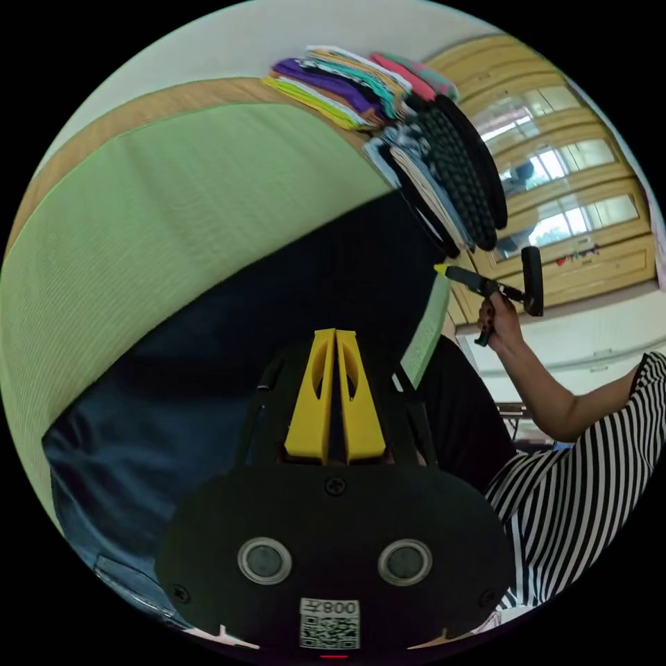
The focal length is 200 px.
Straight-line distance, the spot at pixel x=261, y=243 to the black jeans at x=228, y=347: 14.5 centimetres.
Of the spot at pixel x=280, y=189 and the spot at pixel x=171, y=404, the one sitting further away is the spot at pixel x=280, y=189.
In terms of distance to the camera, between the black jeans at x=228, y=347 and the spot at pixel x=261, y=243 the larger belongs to the spot at pixel x=261, y=243.
